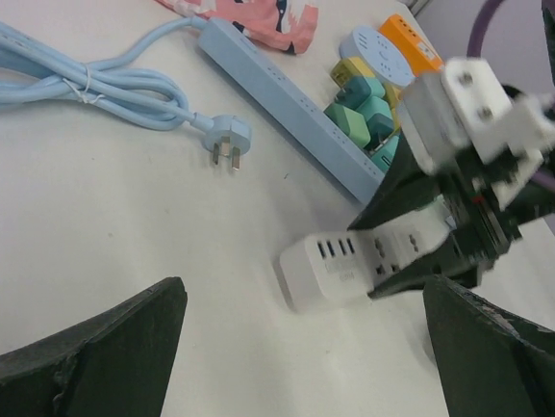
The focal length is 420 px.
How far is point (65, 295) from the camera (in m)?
0.229
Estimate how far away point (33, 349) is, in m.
0.084
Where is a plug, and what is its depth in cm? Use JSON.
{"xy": [227, 139], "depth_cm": 32.4}
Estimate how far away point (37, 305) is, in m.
0.219
